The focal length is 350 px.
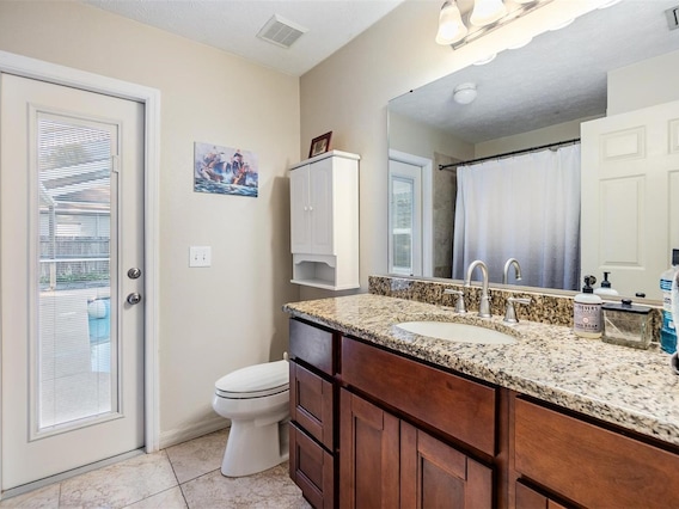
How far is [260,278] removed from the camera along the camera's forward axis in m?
2.38

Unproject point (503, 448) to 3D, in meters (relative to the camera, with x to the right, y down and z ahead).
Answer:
(0.36, 0.43, 0.75)

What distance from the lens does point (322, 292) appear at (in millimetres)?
2321

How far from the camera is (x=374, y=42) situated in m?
1.90

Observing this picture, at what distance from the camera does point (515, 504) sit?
722mm

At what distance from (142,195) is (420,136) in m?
1.54

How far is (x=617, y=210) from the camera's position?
1.06m

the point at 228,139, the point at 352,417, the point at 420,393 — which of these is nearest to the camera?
the point at 420,393

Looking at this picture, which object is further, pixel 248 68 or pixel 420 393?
pixel 248 68

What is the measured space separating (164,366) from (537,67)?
2.33 m

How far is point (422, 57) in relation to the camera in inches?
65.0

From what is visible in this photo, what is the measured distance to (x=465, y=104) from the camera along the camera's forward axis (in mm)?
1492

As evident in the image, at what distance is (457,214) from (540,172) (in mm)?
368

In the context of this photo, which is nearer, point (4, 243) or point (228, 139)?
point (4, 243)

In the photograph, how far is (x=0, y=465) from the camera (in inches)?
64.1

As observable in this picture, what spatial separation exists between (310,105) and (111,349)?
6.32 ft

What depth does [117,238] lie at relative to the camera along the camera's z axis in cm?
192

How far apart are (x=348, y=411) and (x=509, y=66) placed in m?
1.43

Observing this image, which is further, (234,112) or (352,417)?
(234,112)

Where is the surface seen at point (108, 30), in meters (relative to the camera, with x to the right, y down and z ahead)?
(-1.20, -1.17, 1.84)

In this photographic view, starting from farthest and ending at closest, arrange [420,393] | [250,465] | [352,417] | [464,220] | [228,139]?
[228,139], [250,465], [464,220], [352,417], [420,393]

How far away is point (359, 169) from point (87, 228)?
1.48 m

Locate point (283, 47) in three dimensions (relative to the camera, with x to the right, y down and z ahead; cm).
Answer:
(-33, -126, 212)
